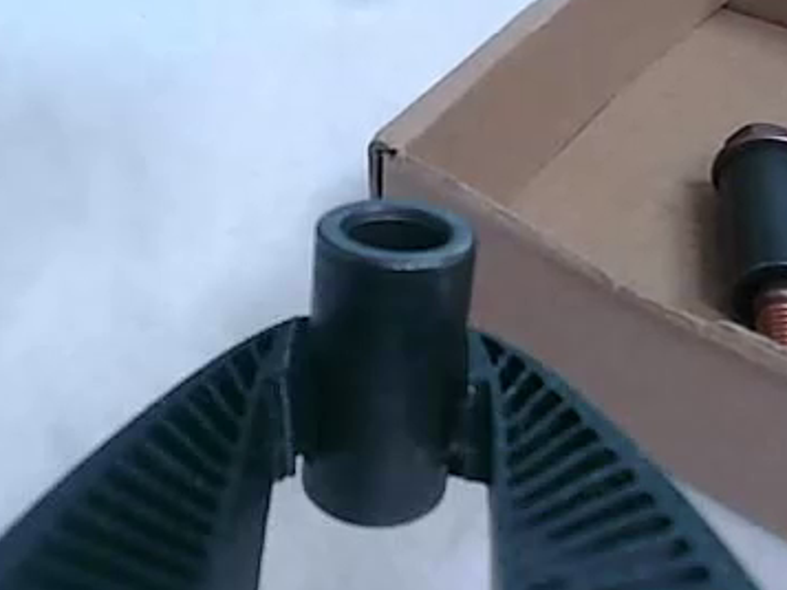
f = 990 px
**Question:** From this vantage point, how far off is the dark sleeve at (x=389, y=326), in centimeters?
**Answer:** 11.4 centimeters

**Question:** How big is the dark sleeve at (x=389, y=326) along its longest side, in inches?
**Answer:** 1.6 inches

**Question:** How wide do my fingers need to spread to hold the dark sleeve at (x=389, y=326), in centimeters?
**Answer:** 2.2 centimeters

